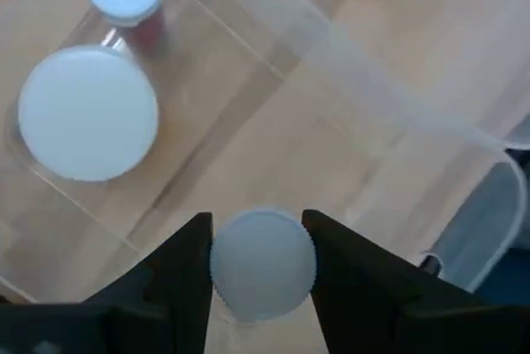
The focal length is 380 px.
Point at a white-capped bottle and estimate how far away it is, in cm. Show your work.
Position in the image: (262, 264)
Edge pixels: (251, 211), (275, 318)
Span in the image = √((275 - 251)² + (318 - 211)²) = 110 px
Physical span ≈ 2.6 cm
Distance from the camera = focal length · physical span / span in the image = 380 · 2.6 / 110 = 9.0 cm
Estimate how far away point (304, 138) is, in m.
0.208
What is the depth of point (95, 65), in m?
0.126
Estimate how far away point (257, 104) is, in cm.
20.4
